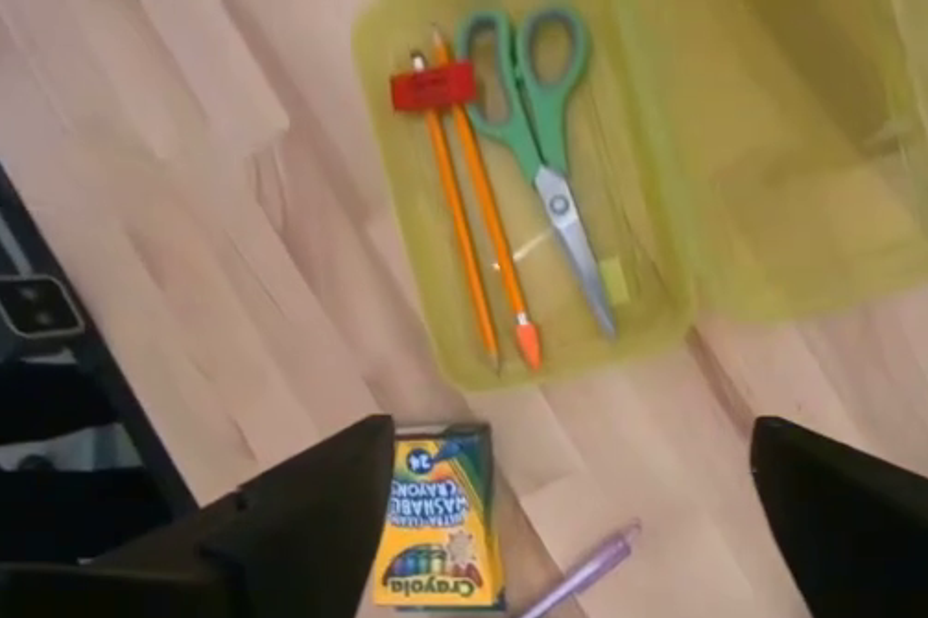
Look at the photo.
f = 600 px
Q: If a tool sits on the right side of the translucent yellow pouch in the camera's view and pushes it sideways, will the translucent yellow pouch move away from the gripper?
A. yes B. no
A: B. no
Q: Compared with the right side of the image, does the left side show more or less of the translucent yellow pouch?
A. less B. more
A: A. less
